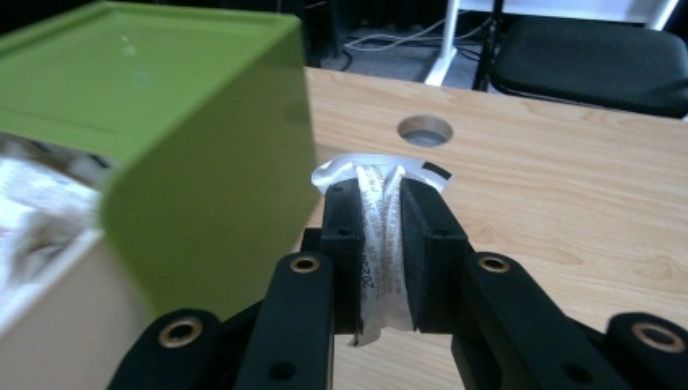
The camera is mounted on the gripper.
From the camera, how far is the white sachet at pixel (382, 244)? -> approx. 93 millimetres
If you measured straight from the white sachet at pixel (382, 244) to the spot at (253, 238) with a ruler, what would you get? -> approx. 103 millimetres
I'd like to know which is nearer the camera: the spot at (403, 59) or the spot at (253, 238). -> the spot at (253, 238)
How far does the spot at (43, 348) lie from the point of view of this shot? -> approx. 93 millimetres
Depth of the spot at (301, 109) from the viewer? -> approx. 202 millimetres
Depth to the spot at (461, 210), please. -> approx. 253 millimetres
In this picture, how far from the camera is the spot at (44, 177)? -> approx. 164 millimetres
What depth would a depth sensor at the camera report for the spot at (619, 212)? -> approx. 245 millimetres
